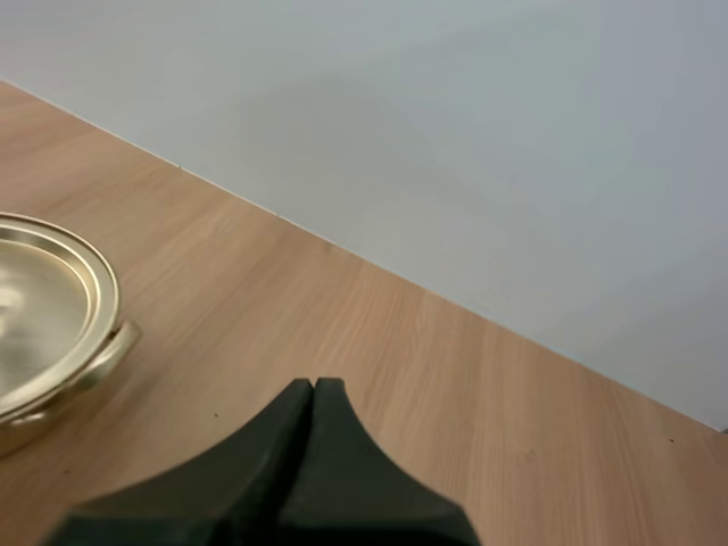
(1) The surface at (327, 309) or the surface at (398, 272): which one is farther away from the camera? Reply in plain English.
Solution: Of the two, the surface at (327, 309) and the surface at (398, 272), the farther is the surface at (398, 272).
(2) Distance of the surface at (666, 529) from camera < 1000 millimetres? Return a boolean.
Solution: True
(3) Order the surface at (478, 458) and the surface at (1, 332) by distance to the camera: which is closest? Reply in plain English.
Solution: Of the surface at (478, 458) and the surface at (1, 332), the shallower in depth is the surface at (1, 332).
